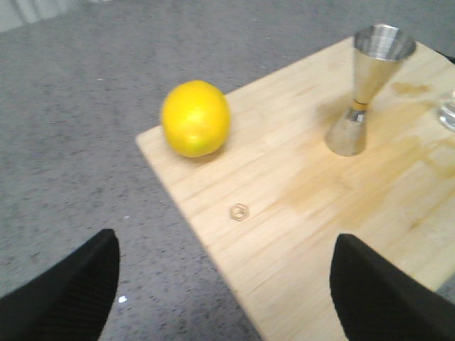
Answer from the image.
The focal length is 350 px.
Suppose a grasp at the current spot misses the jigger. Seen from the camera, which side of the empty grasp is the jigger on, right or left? Right
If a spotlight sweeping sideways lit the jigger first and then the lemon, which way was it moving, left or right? Left
